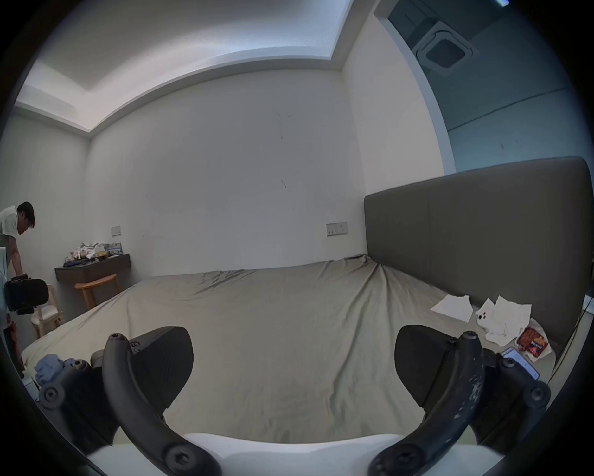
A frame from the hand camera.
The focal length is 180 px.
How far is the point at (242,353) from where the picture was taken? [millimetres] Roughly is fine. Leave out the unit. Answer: 450
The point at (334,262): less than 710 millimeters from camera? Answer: No
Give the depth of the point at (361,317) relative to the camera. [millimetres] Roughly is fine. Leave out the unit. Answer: 587
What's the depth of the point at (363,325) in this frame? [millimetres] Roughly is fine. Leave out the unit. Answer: 540
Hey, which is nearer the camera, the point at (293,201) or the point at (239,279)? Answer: point at (239,279)
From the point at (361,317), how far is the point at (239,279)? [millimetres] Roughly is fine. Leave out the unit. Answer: 852
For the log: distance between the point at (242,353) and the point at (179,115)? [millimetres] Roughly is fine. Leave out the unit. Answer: 1943
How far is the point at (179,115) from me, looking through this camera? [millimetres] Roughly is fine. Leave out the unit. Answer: 1210
